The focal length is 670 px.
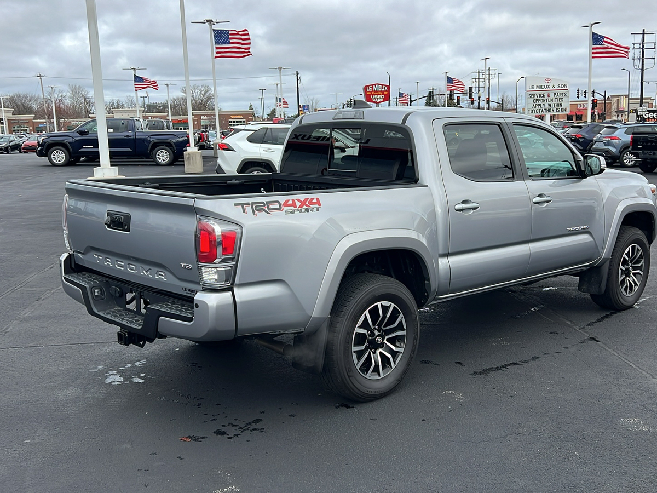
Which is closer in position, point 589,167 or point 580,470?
point 580,470

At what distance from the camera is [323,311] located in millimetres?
4046

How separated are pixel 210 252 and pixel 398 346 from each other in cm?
158

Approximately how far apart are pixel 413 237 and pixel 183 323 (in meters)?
1.61

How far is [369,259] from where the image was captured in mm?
4613

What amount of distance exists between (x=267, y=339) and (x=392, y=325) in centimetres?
85

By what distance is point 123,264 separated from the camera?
429cm

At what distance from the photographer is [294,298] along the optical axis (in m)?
3.92

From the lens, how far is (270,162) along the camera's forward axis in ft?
56.3

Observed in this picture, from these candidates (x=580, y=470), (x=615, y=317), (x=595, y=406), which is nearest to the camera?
(x=580, y=470)

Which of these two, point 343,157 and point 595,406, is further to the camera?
point 343,157

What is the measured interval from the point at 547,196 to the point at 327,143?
73.7 inches

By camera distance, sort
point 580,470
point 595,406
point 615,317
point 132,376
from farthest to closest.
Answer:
point 615,317
point 132,376
point 595,406
point 580,470

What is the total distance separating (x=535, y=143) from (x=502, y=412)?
2.54 metres

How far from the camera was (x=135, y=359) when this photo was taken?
5.38 meters

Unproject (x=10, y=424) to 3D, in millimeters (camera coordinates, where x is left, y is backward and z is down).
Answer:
(1932, -4191, 1085)

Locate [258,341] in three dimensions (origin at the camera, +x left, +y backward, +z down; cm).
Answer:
(44, -427, 60)

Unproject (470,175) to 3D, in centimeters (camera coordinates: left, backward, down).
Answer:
(-107, -500, -53)

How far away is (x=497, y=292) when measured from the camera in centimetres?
717

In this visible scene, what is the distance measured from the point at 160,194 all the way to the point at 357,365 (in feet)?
5.27

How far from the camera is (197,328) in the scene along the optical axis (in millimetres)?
3721

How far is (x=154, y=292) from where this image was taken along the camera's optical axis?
13.6ft
